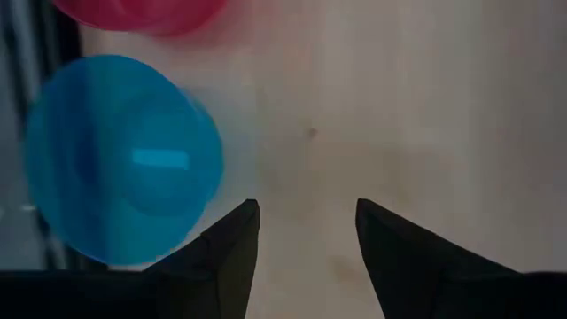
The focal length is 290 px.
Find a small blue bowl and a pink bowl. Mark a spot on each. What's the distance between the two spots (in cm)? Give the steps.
Small blue bowl: pixel (125, 147), depth ≈ 19.4 cm
Pink bowl: pixel (162, 18), depth ≈ 17.8 cm
Gap across the image ≈ 8.6 cm
Depth gap = 19.4 − 17.8 = 1.6 cm
Total distance = √(gap across the image² + depth gap²) = √(8.6² + 1.6²) = 8.7 cm
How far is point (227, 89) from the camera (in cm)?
18.2
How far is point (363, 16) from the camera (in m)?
0.162
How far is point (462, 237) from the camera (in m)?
0.165
